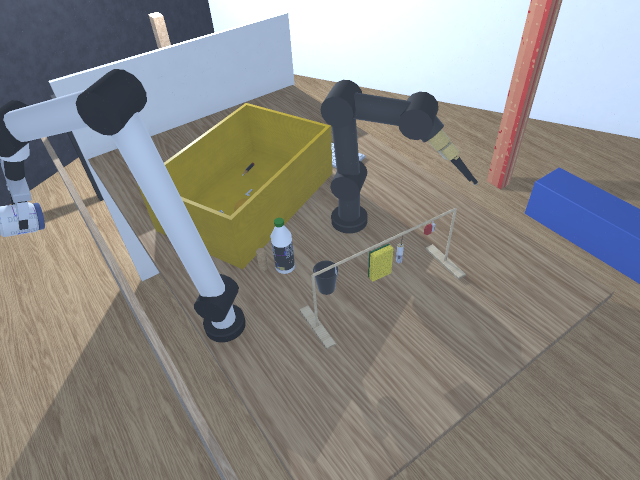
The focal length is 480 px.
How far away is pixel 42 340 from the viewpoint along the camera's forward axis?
240.3 cm

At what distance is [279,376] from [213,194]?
2.811 feet

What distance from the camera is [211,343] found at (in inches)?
54.21

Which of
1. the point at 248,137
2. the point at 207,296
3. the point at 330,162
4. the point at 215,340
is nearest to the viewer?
the point at 207,296

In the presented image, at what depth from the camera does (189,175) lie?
1.777 m

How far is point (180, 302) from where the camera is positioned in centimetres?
149.2

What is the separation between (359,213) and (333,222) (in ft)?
0.318

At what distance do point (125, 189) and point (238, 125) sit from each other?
525 mm

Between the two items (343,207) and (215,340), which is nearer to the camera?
(215,340)

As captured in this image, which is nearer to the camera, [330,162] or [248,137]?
[330,162]

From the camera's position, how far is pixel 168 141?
217.4 centimetres

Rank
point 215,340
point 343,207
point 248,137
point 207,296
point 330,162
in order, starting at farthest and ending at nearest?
point 248,137
point 330,162
point 343,207
point 215,340
point 207,296

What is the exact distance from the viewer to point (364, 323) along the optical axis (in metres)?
1.402

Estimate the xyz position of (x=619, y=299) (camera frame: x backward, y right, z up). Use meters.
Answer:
(-2.419, 1.519, -0.302)

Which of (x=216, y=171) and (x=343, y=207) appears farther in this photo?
(x=216, y=171)

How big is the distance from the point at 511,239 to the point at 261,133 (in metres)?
1.066

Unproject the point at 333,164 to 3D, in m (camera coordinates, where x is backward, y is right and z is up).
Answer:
(-1.962, 0.056, 0.311)

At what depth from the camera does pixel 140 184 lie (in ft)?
3.400

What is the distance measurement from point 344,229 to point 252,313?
1.465 ft

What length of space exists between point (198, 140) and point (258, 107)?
0.303 metres

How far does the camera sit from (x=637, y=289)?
2459 mm

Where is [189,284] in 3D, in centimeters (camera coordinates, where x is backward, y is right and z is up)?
(-154.4, -42.3, -14.4)

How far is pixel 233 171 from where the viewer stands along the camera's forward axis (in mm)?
1977
